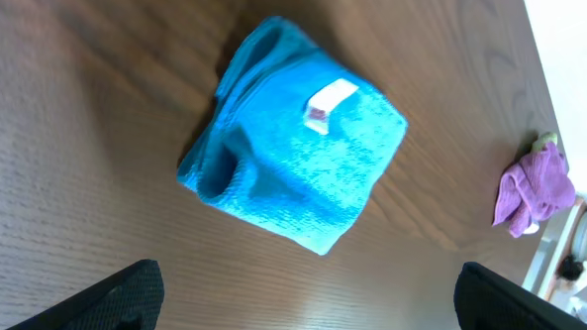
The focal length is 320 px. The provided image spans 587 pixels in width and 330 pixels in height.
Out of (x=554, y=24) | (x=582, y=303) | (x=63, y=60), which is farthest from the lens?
(x=582, y=303)

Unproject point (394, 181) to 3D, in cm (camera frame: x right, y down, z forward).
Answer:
(10.6, 1.8, 33.3)

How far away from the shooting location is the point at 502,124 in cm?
47.3

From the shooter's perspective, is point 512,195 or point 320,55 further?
point 512,195

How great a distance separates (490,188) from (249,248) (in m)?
0.447

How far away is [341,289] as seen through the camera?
1.069ft

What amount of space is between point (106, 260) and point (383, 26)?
0.260 meters

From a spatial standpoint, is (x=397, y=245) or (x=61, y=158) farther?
(x=397, y=245)

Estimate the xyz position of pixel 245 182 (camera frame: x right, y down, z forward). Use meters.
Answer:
(-0.023, 0.009, 0.162)

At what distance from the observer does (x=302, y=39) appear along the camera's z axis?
0.535 feet

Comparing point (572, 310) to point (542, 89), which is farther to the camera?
point (572, 310)

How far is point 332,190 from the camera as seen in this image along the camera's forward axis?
0.749ft

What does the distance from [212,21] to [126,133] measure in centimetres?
7.7

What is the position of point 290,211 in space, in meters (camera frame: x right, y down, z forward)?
(-0.001, 0.028, 0.191)

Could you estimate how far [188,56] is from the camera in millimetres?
179

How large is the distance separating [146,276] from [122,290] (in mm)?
12

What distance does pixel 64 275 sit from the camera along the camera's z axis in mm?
170

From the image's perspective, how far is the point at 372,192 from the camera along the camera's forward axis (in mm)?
314

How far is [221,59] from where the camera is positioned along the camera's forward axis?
0.623ft

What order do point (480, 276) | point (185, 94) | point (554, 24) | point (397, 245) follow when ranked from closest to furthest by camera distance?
point (480, 276)
point (185, 94)
point (397, 245)
point (554, 24)

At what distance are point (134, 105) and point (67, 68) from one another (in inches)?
1.24

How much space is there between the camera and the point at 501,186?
529 mm
